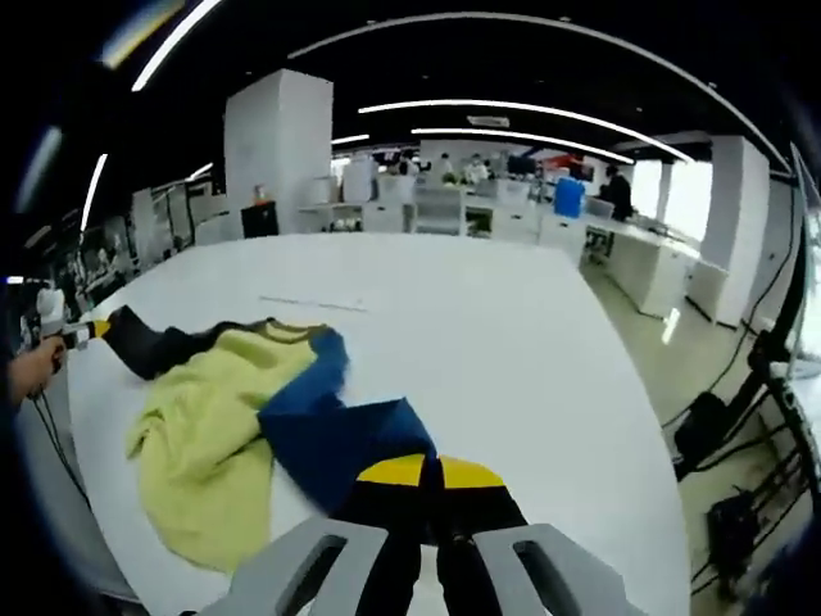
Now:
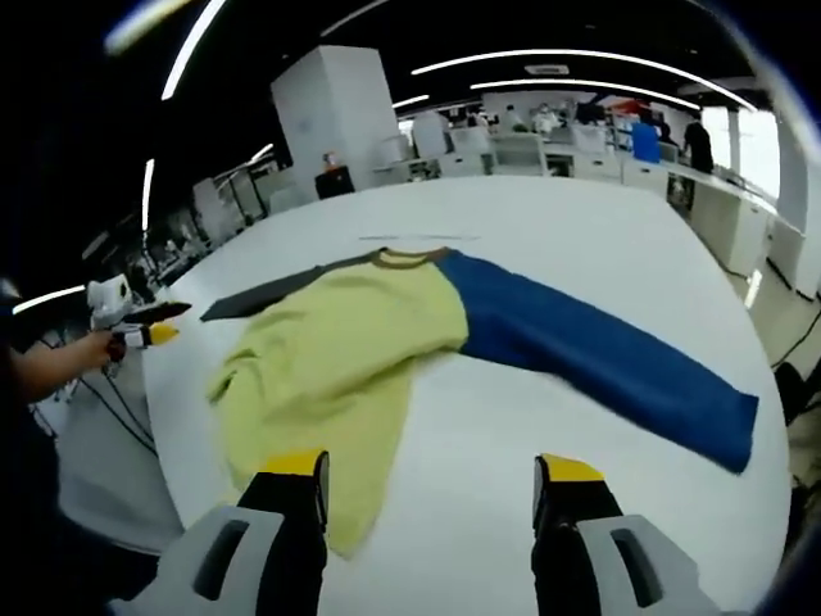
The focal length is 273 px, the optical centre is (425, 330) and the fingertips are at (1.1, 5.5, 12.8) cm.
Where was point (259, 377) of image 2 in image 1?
[166, 440]
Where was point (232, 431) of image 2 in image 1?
[148, 490]
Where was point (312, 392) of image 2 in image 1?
[203, 456]
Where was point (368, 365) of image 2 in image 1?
[245, 434]
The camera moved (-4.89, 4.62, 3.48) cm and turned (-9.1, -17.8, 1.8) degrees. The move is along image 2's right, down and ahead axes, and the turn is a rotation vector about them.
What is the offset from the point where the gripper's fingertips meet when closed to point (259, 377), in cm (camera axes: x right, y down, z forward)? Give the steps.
Match in image 1: (166, 440)
Lens distortion: too large to triangulate
Depth ≈ 25.6 cm
Right of the camera ≈ -18.2 cm
Down from the camera ≈ 5.2 cm
From the fingertips = (right, down, depth) - fingertips = (-18.2, 5.2, 25.6) - (1.1, 5.5, 12.8) = (-19.3, -0.3, 12.8) cm
Between the fingers? no
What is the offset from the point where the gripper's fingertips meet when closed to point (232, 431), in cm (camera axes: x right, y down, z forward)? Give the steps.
Match in image 1: (148, 490)
Lens distortion: too large to triangulate
Depth ≈ 19.9 cm
Right of the camera ≈ -18.4 cm
Down from the camera ≈ 9.7 cm
From the fingertips = (right, down, depth) - fingertips = (-18.4, 9.7, 19.9) - (1.1, 5.5, 12.8) = (-19.5, 4.2, 7.1) cm
Between the fingers? no
